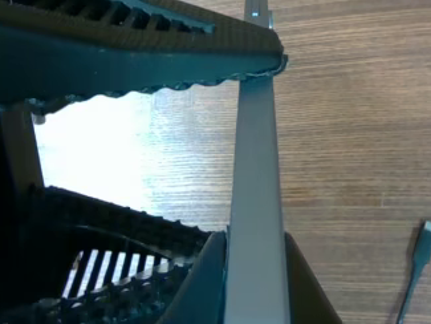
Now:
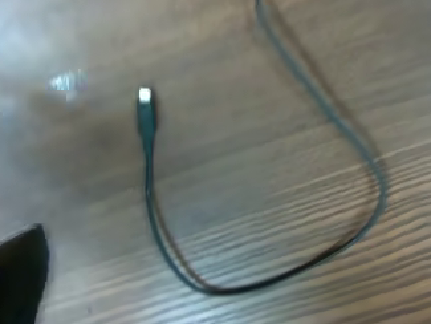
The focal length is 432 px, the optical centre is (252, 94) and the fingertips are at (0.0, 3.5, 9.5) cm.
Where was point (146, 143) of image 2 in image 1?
[414, 270]
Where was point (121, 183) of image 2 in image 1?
[371, 301]
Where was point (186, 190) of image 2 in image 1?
out of view
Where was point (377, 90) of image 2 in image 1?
out of view
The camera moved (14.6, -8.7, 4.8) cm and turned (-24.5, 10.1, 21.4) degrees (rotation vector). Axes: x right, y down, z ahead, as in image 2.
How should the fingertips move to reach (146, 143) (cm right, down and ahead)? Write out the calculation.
Match in image 1: (414, 270)
Lens distortion: small
Corrected for the turn = (414, 270) rotated by (24.5, -10.1, -21.4) degrees = (341, 26)
Disparity in x = 341 - 146 = 195 px
Pixels from centre = 341 - 252 = 89 px
Depth = (focal length * move right - pixels from centre * move ahead) / disparity = (432 * 14.6 - 89 * 4.8) / 195 = (6307.2 - 427.2) / 195 = 5880 / 195 = 30.2 cm
Right of the camera = (x - centre x) * depth / focal length = (146 - 252) * 30.2 / 432 = -7.4 cm
Down from the camera = (y - centre y) * depth / focal length = (143 - 94) * 30.2 / 432 = 3.4 cm
Offset = (right, down, depth) - fingertips = (-7.4, 3.4, 30.2) - (0.0, 3.5, 9.5) = (-7.4, -0.1, 20.7) cm
Between the fingers? no
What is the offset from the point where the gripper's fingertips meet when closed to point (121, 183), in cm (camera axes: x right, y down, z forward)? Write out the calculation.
Match in image 1: (371, 301)
Lens distortion: small
Corrected for the turn = (371, 301) rotated by (24.5, -10.1, -21.4) degrees = (313, 66)
Disparity in x = 313 - 121 = 192 px
Pixels from centre = 313 - 252 = 61 px
Depth = (focal length * move right - pixels from centre * move ahead) / disparity = (432 * 14.6 - 61 * 4.8) / 192 = (6307.2 - 292.8) / 192 = 6014.4 / 192 = 31.3 cm
Right of the camera = (x - centre x) * depth / focal length = (121 - 252) * 31.3 / 432 = -9.5 cm
Down from the camera = (y - centre y) * depth / focal length = (183 - 94) * 31.3 / 432 = 6.4 cm
Offset = (right, down, depth) - fingertips = (-9.5, 6.4, 31.3) - (0.0, 3.5, 9.5) = (-9.5, 2.9, 21.8) cm
Between the fingers? no
